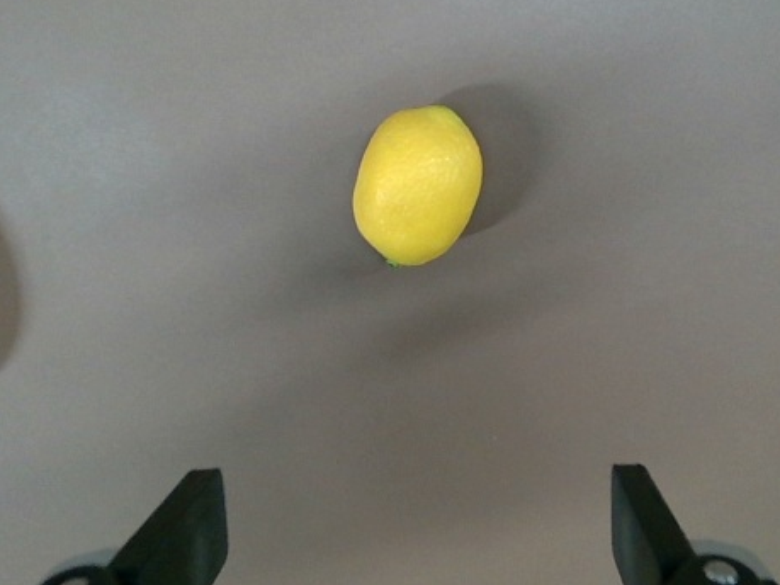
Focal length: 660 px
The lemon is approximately 6.0 cm in width.
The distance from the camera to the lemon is 31.7 cm.
